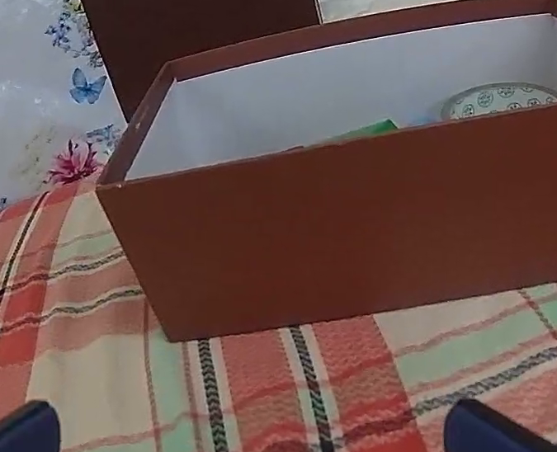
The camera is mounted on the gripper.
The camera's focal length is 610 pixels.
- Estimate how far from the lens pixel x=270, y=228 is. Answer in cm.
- 28.0 centimetres.
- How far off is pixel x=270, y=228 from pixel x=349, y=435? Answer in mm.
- 98 millimetres.
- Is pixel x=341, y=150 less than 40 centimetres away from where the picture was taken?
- Yep.
